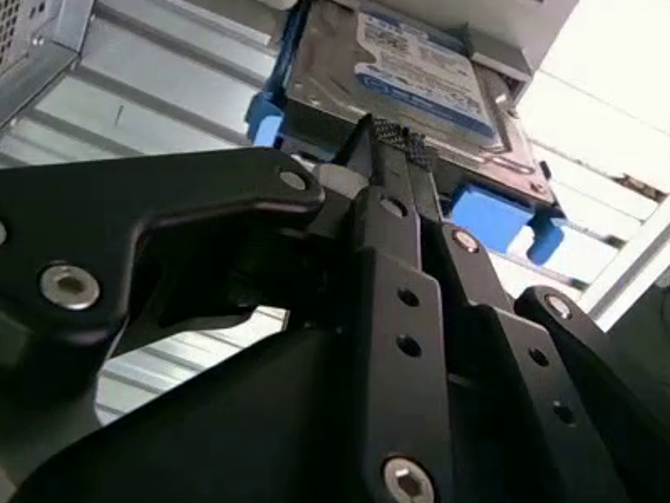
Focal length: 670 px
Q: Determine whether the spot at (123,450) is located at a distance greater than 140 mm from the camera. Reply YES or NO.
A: NO.
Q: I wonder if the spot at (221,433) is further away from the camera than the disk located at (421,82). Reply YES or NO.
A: NO.
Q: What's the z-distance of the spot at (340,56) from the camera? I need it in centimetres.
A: 25.4
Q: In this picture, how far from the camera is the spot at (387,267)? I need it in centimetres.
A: 9.8
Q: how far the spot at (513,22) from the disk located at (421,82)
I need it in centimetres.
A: 10.5
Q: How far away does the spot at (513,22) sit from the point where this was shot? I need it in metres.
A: 0.337
